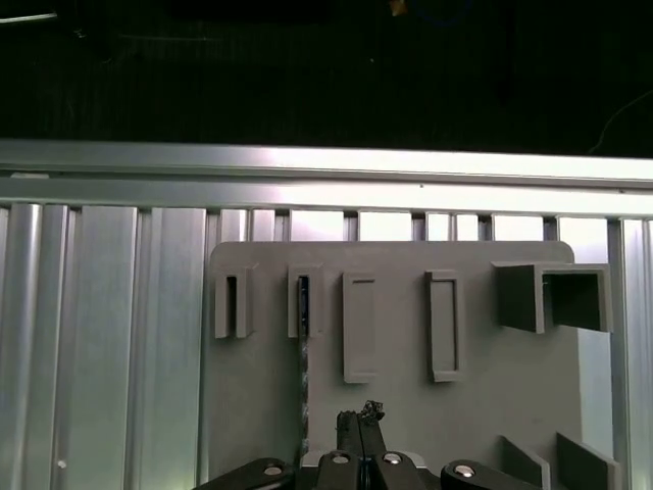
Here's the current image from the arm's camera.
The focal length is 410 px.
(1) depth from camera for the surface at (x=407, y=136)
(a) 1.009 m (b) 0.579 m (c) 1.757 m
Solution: (a)
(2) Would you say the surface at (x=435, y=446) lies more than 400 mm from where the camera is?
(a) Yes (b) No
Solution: (b)
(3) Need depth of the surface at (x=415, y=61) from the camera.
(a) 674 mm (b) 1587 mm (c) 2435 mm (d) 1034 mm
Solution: (d)
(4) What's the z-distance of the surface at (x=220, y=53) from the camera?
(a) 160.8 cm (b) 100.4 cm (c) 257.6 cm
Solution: (b)
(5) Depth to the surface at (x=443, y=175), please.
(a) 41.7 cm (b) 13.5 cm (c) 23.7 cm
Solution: (c)
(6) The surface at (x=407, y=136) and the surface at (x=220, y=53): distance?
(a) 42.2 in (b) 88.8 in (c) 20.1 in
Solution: (c)
